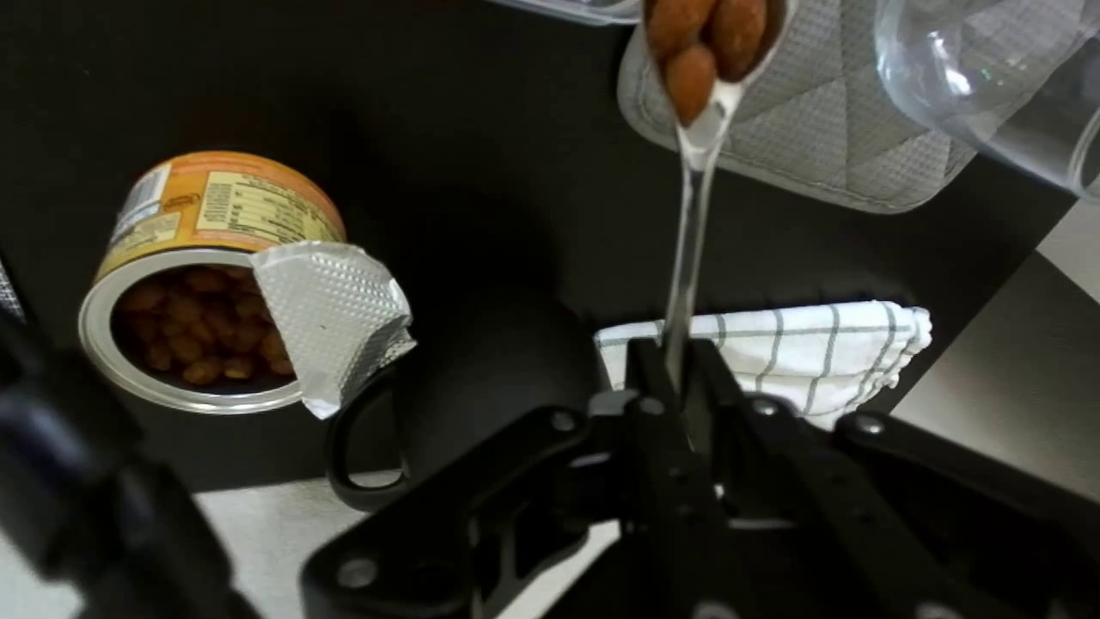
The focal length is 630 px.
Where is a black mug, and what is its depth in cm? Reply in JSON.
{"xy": [502, 362], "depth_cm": 26.4}
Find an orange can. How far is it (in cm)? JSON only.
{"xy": [219, 205], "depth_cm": 21.5}
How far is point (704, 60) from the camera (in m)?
0.120
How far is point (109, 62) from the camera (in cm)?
20.9
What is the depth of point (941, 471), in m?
0.107
